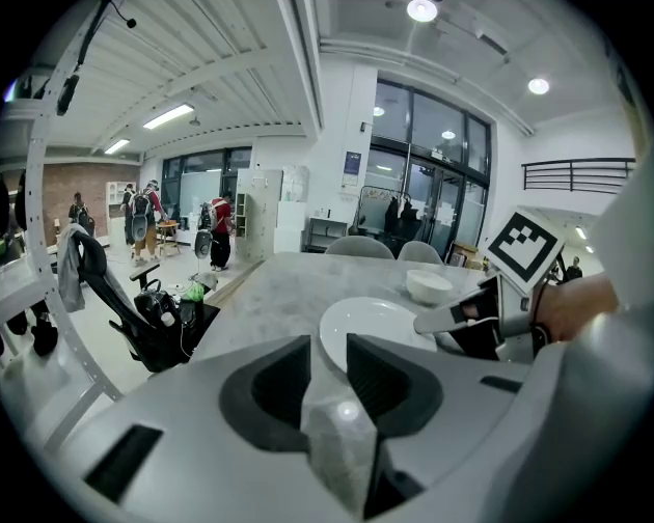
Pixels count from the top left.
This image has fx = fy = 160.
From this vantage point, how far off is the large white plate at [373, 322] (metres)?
Roughly 0.22 meters.
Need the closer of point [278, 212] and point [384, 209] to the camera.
Point [278, 212] is closer to the camera.
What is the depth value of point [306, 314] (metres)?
It's roughly 0.22 meters from the lens.
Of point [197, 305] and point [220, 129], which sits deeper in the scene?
That's point [220, 129].
